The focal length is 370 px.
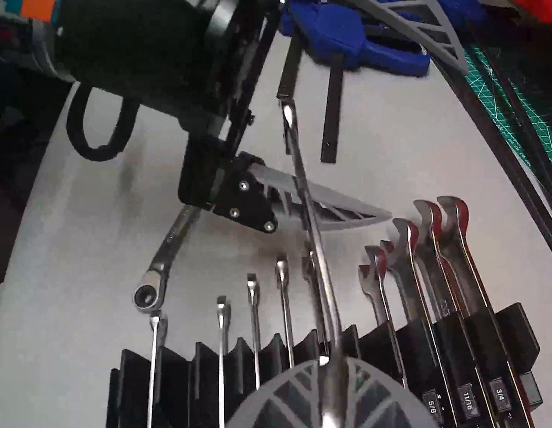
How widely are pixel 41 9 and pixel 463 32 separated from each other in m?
0.45

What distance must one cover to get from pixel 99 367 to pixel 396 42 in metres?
0.41

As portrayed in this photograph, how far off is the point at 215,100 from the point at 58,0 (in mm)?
73

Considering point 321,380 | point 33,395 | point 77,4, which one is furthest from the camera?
point 33,395

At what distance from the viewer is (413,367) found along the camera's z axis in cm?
17.2

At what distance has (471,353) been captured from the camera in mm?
165

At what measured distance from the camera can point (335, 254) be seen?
0.810 feet

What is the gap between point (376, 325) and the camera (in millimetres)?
209

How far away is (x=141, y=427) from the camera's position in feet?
0.54

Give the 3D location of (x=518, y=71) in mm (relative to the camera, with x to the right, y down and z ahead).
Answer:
(278, -173, 392)

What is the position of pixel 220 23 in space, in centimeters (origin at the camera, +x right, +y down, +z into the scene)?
(-2.1, -6.9, 13.8)

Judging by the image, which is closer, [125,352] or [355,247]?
[125,352]

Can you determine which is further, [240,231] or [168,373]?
[240,231]

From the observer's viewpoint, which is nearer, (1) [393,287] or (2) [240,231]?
(1) [393,287]

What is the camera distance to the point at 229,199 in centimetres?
18.5

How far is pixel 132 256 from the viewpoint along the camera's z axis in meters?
0.26

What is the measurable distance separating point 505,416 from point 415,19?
19.4 cm

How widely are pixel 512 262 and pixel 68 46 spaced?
279 millimetres

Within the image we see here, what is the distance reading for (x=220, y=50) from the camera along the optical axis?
146 mm

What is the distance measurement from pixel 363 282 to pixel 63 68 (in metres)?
0.19

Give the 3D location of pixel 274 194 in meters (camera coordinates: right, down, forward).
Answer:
(-0.002, -0.010, 0.191)

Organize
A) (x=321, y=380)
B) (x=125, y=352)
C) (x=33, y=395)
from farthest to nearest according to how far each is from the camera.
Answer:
(x=33, y=395), (x=125, y=352), (x=321, y=380)

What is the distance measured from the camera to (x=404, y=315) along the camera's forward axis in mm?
208
